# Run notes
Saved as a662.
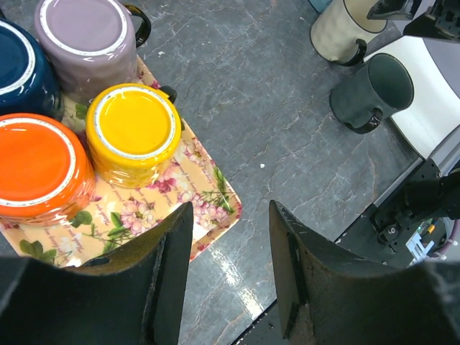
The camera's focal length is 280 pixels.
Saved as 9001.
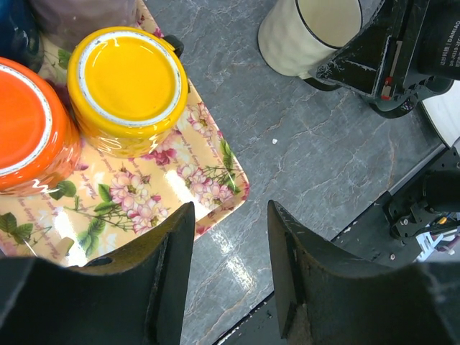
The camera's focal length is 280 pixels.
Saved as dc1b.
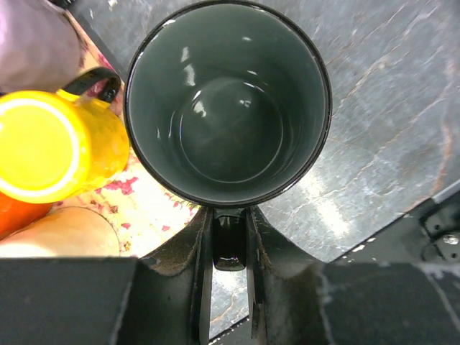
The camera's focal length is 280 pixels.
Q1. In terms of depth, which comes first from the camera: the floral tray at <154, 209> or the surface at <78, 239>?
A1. surface at <78, 239>

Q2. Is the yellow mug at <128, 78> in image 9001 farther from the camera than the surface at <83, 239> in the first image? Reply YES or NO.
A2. NO

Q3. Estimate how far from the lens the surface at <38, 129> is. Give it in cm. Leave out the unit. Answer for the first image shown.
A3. 21.8

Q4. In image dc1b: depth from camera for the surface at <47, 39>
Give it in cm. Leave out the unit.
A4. 22.1

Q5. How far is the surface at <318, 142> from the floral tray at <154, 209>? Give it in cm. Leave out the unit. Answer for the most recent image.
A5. 21.8

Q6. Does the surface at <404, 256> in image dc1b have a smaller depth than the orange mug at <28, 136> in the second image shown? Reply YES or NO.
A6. NO

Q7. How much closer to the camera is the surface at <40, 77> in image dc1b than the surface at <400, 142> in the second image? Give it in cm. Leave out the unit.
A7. 20.1

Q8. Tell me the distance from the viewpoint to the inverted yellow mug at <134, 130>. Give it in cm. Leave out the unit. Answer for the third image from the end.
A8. 24.8

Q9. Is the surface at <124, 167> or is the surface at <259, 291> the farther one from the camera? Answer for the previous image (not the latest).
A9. surface at <259, 291>

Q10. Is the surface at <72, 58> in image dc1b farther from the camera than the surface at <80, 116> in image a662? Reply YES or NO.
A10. NO

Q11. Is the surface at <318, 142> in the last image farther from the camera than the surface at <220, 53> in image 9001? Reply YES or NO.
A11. NO

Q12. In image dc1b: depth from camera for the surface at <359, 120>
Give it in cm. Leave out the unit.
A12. 29.4

